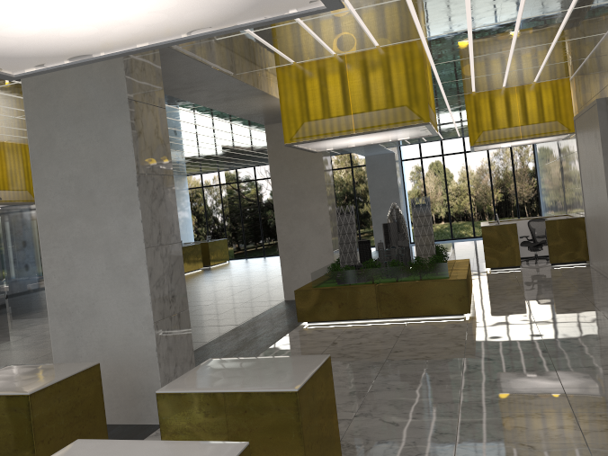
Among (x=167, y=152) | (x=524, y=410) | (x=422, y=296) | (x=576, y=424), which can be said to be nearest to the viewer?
(x=576, y=424)

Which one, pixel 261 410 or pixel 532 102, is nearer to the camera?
pixel 261 410

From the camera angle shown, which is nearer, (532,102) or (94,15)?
(94,15)

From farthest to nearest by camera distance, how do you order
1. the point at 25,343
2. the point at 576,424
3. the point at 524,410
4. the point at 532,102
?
1. the point at 532,102
2. the point at 25,343
3. the point at 524,410
4. the point at 576,424

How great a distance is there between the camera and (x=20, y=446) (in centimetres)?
707

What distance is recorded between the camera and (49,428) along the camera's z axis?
7.31 m

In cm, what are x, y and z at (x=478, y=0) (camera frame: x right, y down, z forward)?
(290, -392, 1430)

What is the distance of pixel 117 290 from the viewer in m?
10.1

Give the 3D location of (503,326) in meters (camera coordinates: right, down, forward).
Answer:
(3.67, 1.90, 15.94)

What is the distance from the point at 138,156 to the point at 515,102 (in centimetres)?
1945

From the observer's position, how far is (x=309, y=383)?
696 cm

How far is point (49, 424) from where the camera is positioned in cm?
732

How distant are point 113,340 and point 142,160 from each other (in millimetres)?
2485

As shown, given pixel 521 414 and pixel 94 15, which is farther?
pixel 521 414

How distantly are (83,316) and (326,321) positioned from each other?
8.86m

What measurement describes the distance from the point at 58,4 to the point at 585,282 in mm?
19298

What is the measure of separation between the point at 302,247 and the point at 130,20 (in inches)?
721

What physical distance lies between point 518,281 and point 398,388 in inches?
519

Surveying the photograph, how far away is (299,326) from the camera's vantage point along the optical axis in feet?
59.7

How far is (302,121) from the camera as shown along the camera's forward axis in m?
17.5

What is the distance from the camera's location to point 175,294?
10.9 m

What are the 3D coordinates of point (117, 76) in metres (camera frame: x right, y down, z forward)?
(-2.45, -2.02, 9.98)

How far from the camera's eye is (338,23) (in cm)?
1433
